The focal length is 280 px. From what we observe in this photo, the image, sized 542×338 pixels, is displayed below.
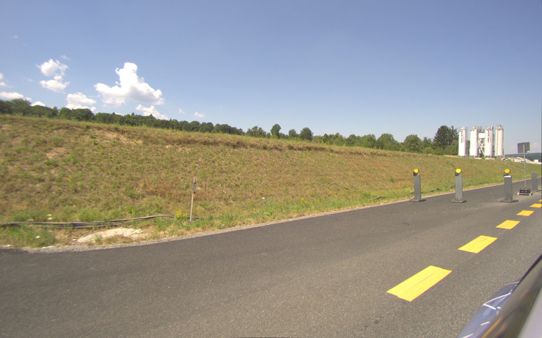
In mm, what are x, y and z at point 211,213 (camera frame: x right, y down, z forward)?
(-1927, 1567, 9619)

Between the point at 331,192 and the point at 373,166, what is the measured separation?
8.66 metres

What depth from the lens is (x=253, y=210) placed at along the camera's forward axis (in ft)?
33.8

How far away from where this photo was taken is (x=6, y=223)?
6.76m

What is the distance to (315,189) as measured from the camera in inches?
566

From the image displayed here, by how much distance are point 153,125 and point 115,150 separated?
170 inches

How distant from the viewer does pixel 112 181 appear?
31.2ft

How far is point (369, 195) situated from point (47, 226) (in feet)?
45.6

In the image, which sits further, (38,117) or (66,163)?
(38,117)

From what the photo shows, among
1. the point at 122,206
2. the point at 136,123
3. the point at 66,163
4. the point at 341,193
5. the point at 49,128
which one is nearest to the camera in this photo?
the point at 122,206

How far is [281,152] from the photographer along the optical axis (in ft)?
55.7

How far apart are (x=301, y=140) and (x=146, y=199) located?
42.5 feet

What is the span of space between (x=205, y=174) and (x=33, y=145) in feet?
19.3

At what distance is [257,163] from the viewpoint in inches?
575

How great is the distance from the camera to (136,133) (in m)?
12.5

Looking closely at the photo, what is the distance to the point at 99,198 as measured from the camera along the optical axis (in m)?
8.65

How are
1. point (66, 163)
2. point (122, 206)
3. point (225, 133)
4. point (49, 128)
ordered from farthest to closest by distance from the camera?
point (225, 133), point (49, 128), point (66, 163), point (122, 206)

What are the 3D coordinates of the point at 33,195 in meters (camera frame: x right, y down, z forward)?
(-6.67, 0.80, 7.99)

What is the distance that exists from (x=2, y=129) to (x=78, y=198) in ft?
14.4

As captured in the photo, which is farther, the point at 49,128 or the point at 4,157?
the point at 49,128

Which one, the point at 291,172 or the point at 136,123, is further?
the point at 291,172

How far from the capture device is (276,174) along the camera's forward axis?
14.3 metres

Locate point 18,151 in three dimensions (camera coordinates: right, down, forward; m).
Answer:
(-8.13, -0.46, 9.16)
